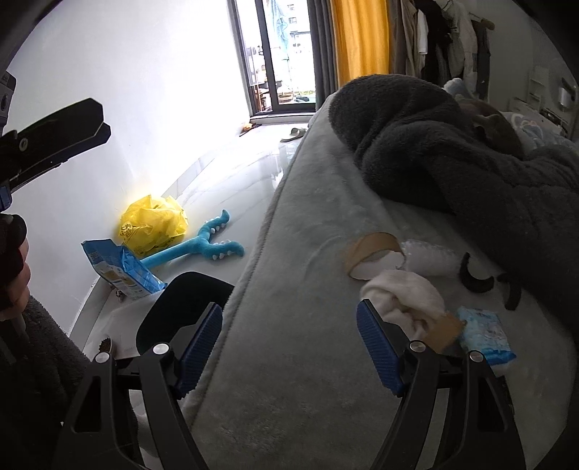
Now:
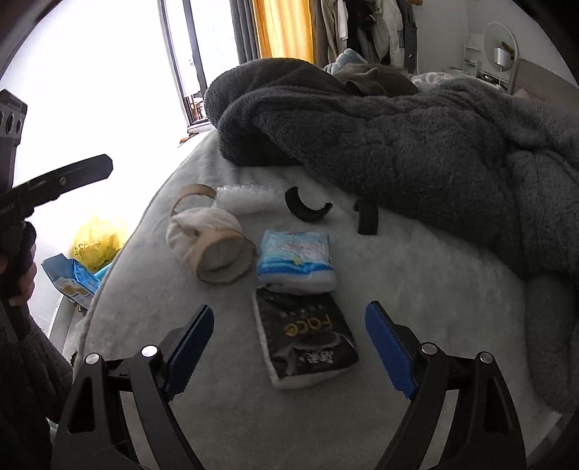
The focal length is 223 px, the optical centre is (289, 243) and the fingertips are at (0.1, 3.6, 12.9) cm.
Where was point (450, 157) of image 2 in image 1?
[571, 251]
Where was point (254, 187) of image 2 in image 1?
[440, 250]
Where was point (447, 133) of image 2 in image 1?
[568, 223]
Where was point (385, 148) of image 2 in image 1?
[533, 229]
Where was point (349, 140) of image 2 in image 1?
[511, 213]
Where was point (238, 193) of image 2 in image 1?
[429, 256]
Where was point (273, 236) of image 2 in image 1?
[470, 316]
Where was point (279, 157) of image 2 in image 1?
[425, 198]
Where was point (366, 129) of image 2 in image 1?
[518, 202]
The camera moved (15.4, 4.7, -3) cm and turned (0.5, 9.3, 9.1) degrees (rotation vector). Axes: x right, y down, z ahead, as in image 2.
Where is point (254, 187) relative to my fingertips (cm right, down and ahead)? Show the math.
Match in image 1: (440, 250)
Lens distortion: too large to triangulate
Depth ≈ 23.4 cm
Right of the camera ≈ -3.8 cm
Down from the camera ≈ -6.1 cm
From the fingertips = (right, down, depth) - fingertips = (-3.8, -6.1, 23.4) - (0.1, 3.6, 12.9) = (-3.9, -9.7, 10.5) cm
Is that point where the fingertips would close? no
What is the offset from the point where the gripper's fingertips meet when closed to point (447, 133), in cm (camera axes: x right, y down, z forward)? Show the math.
Match in image 1: (568, 223)
Lens distortion: too large to triangulate
Depth ≈ 18.9 cm
Right of the camera ≈ 18.6 cm
Down from the camera ≈ -13.0 cm
From the fingertips = (right, down, depth) - fingertips = (18.6, -13.0, 18.9) - (0.1, 3.6, 12.9) = (18.5, -16.6, 6.0) cm
Is that point where the fingertips would close? no
